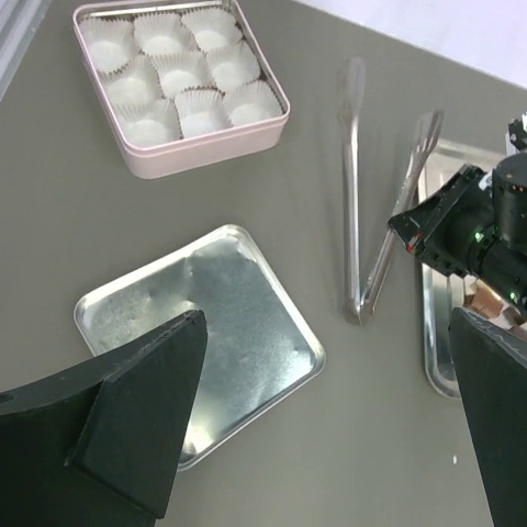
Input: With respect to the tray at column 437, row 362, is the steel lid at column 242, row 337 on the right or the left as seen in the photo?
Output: left
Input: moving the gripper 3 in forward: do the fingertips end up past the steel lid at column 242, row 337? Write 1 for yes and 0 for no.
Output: 0
